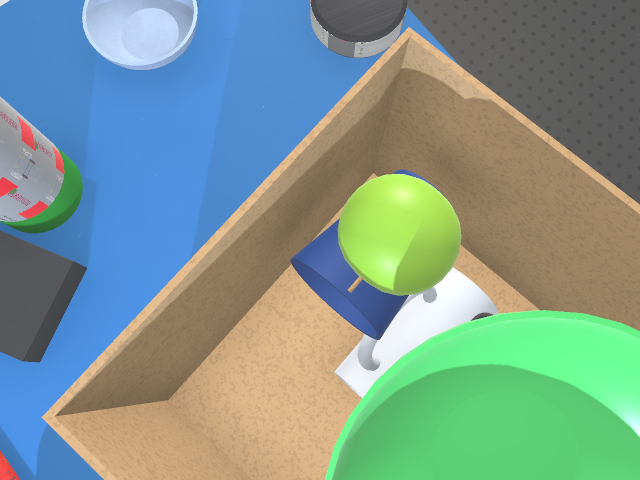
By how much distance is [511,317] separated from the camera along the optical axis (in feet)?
0.860

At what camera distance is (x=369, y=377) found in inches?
17.01

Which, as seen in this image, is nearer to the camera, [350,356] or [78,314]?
[350,356]

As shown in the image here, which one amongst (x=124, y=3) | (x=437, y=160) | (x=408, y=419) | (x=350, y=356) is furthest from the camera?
(x=124, y=3)

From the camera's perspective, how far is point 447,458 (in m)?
0.326

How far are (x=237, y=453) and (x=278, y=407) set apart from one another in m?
0.047

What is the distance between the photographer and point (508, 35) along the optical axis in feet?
5.294

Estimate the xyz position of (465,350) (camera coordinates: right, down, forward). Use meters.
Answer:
(0.071, 0.054, 0.302)

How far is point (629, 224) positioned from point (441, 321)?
0.159m

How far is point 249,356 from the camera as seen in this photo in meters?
0.497

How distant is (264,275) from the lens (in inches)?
17.81

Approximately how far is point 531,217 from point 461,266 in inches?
5.31

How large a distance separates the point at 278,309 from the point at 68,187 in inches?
7.77

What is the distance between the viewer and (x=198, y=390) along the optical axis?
19.33 inches

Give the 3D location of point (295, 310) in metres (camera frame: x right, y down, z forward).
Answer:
(-0.020, 0.058, 0.505)

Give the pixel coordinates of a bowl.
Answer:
(140, 30)

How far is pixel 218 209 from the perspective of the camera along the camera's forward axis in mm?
527

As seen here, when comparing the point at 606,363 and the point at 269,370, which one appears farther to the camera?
the point at 269,370
